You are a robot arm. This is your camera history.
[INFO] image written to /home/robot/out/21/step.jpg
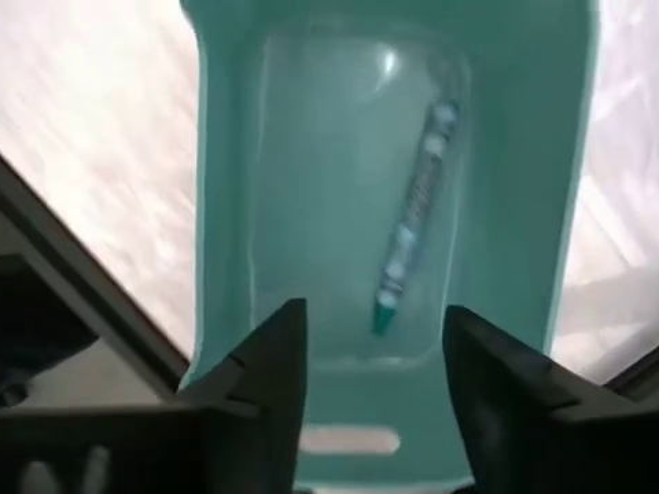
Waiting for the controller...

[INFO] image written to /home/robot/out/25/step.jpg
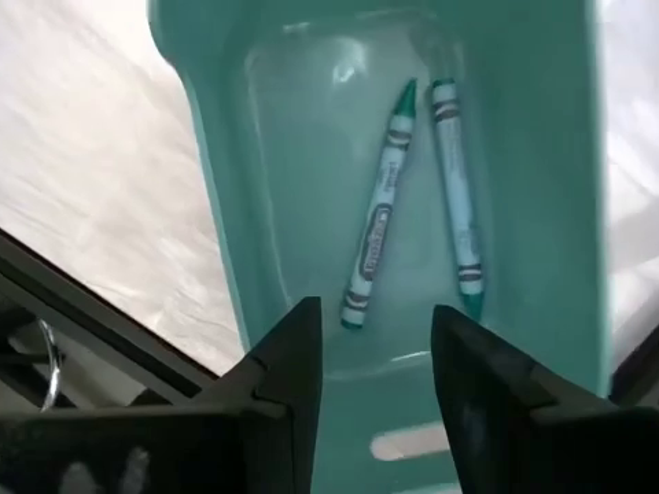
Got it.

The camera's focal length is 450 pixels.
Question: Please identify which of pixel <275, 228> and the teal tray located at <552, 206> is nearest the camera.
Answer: teal tray located at <552, 206>

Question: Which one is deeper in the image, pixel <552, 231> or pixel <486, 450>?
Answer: pixel <552, 231>

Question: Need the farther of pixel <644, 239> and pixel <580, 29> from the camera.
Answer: pixel <644, 239>

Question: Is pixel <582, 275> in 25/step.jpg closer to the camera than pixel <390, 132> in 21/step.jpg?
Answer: Yes

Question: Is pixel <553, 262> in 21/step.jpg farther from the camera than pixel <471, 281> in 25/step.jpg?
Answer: No

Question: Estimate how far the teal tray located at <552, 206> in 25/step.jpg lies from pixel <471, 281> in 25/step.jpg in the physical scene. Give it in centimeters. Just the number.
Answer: 4.5

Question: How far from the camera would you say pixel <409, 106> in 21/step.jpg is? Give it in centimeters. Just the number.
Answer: 16.4

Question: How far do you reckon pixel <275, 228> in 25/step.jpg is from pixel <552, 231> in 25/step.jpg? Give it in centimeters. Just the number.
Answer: 9.4

